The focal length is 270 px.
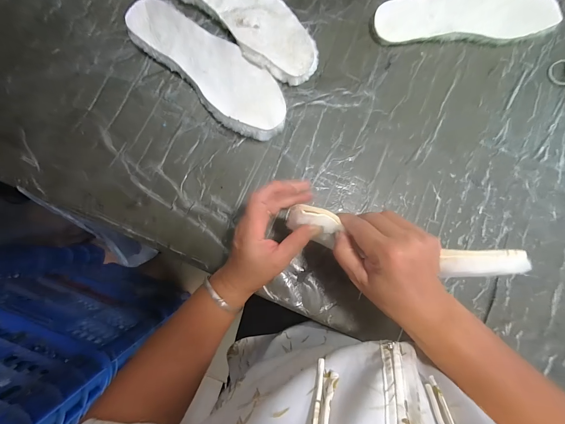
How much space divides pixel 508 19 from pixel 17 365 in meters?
0.943

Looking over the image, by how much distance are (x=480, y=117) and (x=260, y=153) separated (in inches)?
12.87

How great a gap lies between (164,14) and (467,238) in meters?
0.534

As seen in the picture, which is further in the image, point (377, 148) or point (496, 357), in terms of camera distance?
point (377, 148)

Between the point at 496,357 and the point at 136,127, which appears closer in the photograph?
the point at 496,357

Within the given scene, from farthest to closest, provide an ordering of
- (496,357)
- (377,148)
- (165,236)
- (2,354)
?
(2,354) → (377,148) → (165,236) → (496,357)

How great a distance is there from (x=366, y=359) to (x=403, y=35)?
0.436m

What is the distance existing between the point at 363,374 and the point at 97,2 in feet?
1.982

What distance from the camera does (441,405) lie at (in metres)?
0.221

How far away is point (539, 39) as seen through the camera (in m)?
0.407

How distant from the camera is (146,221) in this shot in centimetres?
35.1

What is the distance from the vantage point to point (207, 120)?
0.380 metres

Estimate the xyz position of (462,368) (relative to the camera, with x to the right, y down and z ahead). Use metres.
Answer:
(0.157, 0.137, 0.239)

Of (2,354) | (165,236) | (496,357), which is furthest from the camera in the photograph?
(2,354)

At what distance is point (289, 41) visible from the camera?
384mm

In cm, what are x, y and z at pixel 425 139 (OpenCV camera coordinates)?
(20.7, -10.7, 39.2)

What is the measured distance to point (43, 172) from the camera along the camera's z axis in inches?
13.89

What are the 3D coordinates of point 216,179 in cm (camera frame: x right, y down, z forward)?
(-9.3, -4.6, 37.1)

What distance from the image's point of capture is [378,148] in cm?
38.8

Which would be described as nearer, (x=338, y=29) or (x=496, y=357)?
(x=496, y=357)

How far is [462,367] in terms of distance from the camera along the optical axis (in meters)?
0.238

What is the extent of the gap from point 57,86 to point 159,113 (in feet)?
0.478

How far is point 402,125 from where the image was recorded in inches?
15.42
